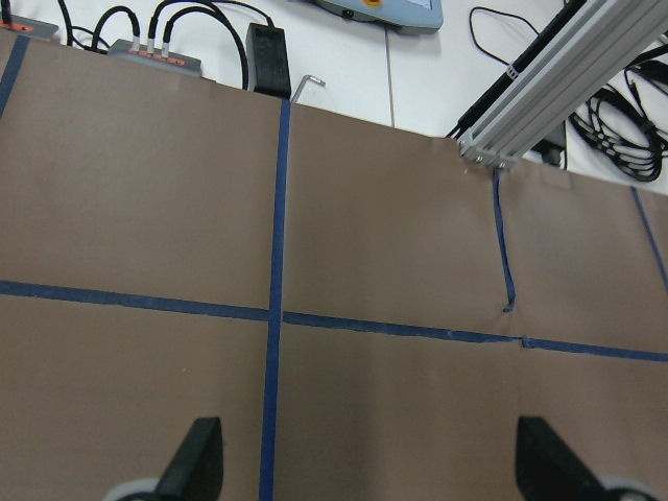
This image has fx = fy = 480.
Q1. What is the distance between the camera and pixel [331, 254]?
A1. Pixel [331, 254] sits about 0.45 meters away.

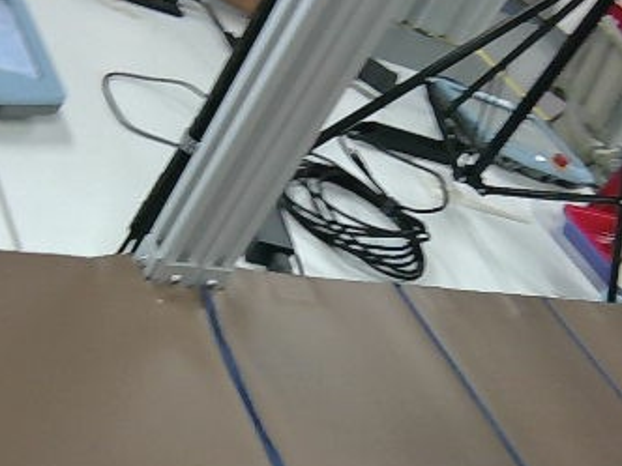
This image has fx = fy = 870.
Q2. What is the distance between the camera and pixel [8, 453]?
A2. Pixel [8, 453] sits about 0.47 meters away.

